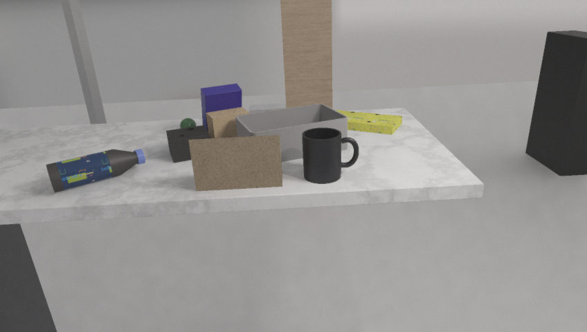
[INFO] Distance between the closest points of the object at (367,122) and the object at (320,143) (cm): 23.6
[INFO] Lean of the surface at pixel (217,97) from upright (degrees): 16
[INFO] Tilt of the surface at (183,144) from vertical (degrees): 0
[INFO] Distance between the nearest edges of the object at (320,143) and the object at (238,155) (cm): 4.0
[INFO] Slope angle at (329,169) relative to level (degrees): 89
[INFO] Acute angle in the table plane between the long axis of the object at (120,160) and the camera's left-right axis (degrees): 36
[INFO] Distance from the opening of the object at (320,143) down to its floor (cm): 7.6
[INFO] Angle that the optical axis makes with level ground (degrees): 23
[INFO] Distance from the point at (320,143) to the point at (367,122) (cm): 31.6
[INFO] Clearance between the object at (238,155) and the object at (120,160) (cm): 12.6
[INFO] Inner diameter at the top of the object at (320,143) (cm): 6.3
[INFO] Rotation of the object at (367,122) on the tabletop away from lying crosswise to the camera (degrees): 27
